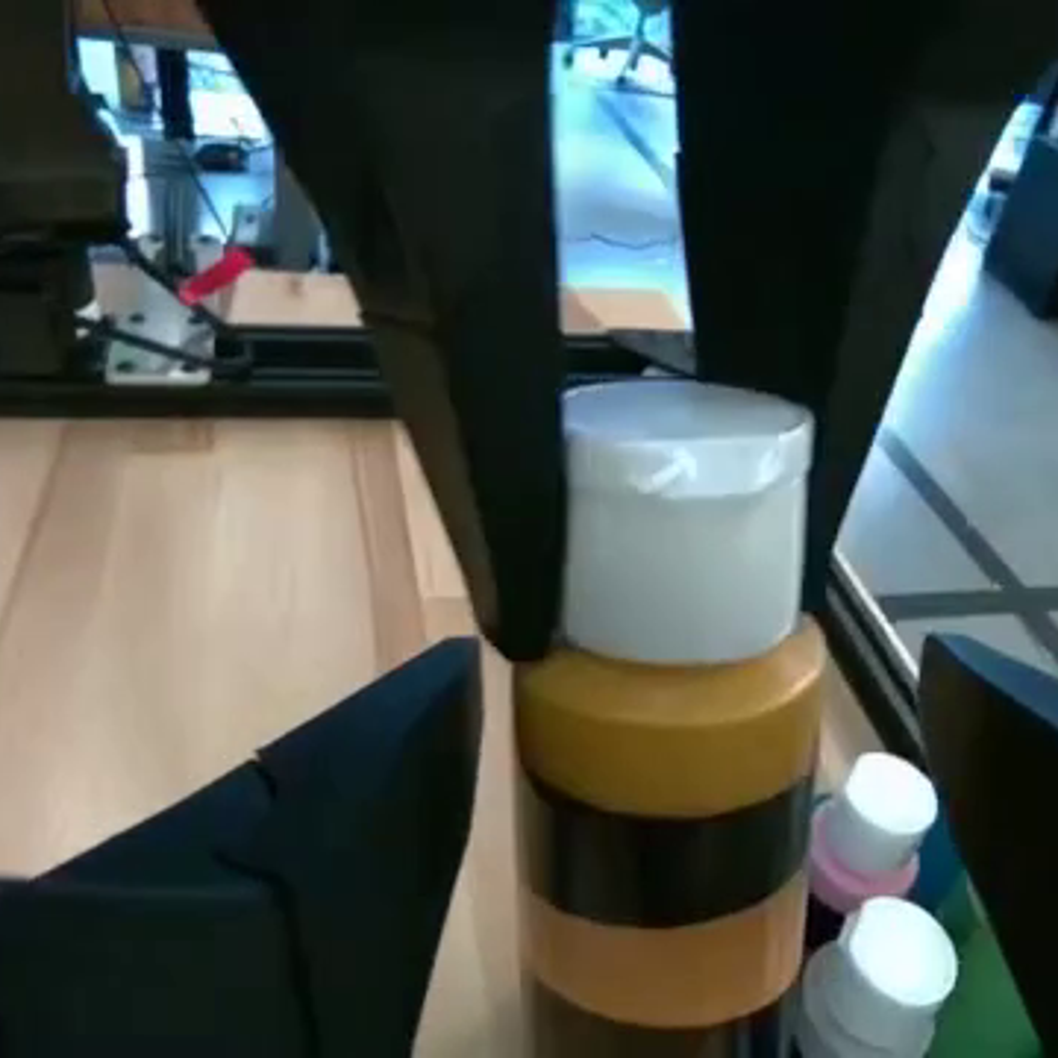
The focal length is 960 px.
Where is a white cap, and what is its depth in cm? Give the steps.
Position in the image: (883, 809)
Endpoints: (846, 864), (913, 764)
Apparent size = sqrt((913 - 846)**2 + (864 - 764)**2) = 120 px
Physical size ~ 3.3 cm
Distance from the camera = focal length * physical size / apparent size = 960 * 3.3 / 120 = 26.4 cm
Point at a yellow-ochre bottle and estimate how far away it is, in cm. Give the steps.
Position in the image: (668, 709)
Endpoints: (515, 718), (818, 718)
Apparent size = 818 - 515 = 303 px
Physical size ~ 3.1 cm
Distance from the camera = focal length * physical size / apparent size = 960 * 3.1 / 303 = 9.8 cm
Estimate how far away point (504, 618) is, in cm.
9.2
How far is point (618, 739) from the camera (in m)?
0.090
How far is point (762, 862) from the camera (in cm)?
9.8
